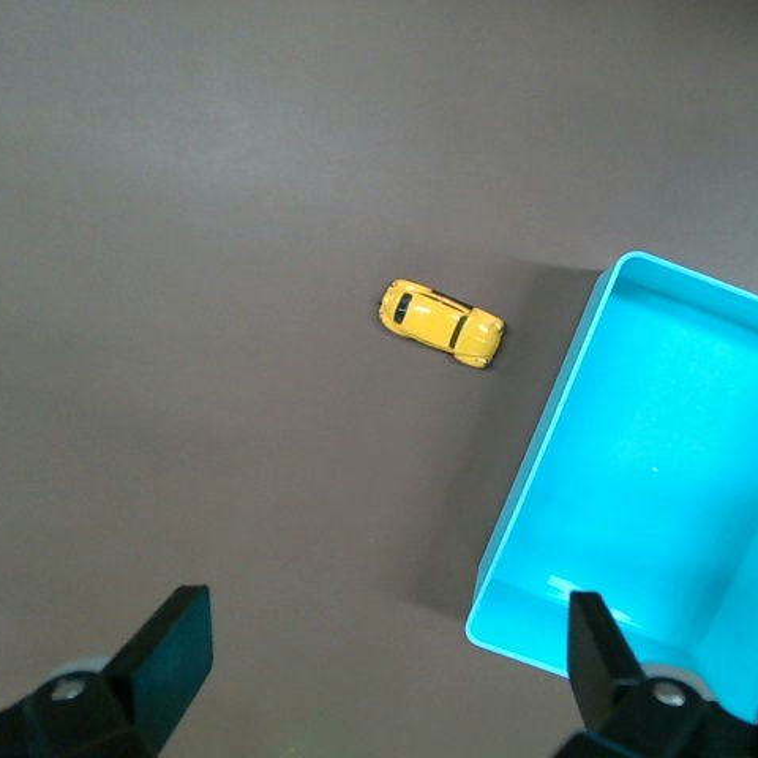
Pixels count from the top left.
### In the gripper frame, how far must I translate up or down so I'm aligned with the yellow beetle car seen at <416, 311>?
7.7 cm up.

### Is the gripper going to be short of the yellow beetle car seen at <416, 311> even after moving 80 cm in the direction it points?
No.

